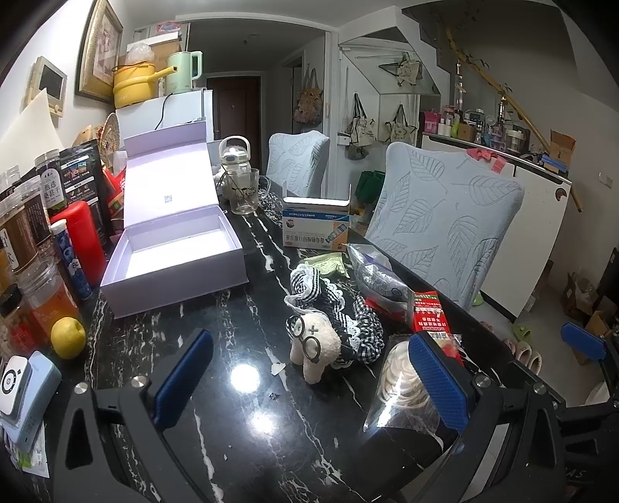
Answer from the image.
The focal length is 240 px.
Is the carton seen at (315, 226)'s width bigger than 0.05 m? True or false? true
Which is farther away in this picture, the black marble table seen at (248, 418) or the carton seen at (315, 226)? the carton
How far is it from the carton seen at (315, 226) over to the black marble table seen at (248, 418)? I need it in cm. approx. 31.6 cm
